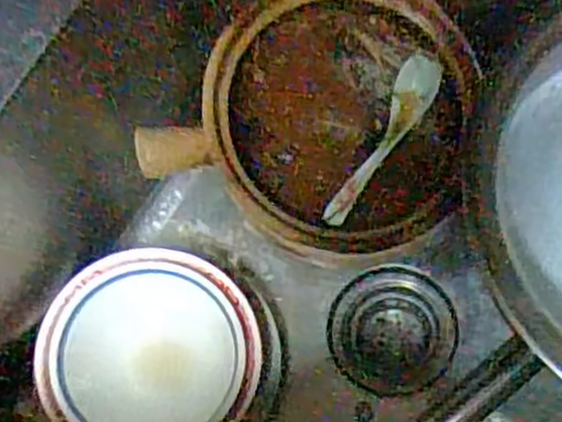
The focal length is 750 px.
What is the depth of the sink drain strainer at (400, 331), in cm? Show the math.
Edges: (326, 331), (458, 331)
True size ≈ 11.4 cm
Size in the image = 458 - 326 = 132 px
Distance = focal length · true size / size in the image = 750 · 11.4 / 132 = 64.8 cm
